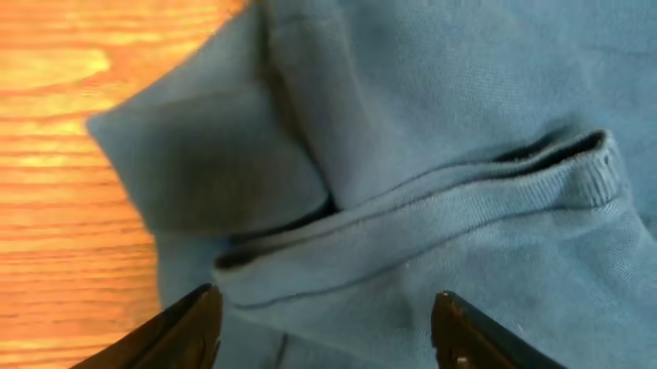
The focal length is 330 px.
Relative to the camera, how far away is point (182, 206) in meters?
0.121

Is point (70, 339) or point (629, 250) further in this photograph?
point (70, 339)

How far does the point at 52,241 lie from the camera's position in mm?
142

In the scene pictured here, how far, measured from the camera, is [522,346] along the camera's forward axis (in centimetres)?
6.2

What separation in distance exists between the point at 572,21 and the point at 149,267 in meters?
0.202

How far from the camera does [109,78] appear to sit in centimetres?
13.5

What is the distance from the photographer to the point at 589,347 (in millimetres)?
132

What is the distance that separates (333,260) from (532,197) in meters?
0.078

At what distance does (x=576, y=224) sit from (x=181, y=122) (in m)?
0.149

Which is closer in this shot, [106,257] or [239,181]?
[239,181]

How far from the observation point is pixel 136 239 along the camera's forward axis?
14.4 cm

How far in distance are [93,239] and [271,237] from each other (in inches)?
3.25

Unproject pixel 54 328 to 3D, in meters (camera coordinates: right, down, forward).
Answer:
(-0.122, 0.064, 0.146)

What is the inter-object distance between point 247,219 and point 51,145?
9.2 cm

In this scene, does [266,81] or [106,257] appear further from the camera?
[106,257]

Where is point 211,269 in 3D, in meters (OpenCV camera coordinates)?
(-0.045, 0.032, 0.126)

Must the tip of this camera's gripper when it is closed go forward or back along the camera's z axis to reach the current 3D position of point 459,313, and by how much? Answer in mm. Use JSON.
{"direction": "back", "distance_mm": 18}

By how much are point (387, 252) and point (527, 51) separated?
9.2 centimetres

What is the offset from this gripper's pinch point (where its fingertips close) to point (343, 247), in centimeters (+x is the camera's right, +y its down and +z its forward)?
(0.6, -1.1, 2.7)

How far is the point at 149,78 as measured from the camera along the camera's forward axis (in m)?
0.136

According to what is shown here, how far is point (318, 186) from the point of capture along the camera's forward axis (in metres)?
0.123

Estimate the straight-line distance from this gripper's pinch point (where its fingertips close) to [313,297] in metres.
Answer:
0.032

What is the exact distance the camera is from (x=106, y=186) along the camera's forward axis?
5.52 inches

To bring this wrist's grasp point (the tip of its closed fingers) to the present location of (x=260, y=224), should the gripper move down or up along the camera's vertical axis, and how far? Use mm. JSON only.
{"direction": "up", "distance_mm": 19}

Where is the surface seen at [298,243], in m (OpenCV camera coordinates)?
(-0.011, 0.021, 0.121)
